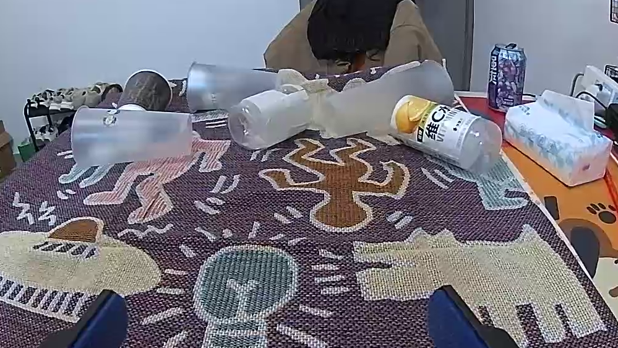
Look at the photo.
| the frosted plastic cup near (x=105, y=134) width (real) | 68 mm |
